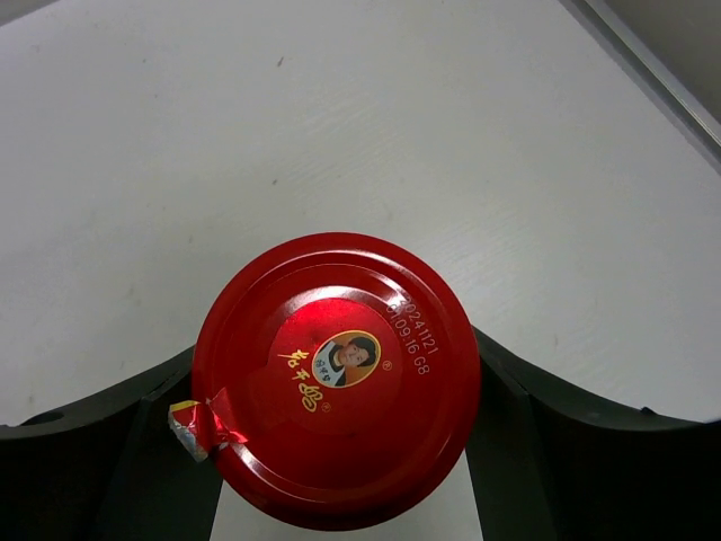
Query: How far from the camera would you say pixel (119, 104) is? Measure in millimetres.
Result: 298 millimetres.
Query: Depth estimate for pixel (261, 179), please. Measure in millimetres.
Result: 276 millimetres.
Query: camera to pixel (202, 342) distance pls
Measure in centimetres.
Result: 10.1 centimetres.
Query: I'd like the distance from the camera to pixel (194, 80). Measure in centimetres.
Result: 30.1 centimetres.
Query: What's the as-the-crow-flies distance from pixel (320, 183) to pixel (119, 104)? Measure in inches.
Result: 6.0 inches.
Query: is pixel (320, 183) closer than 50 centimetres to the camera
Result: Yes.
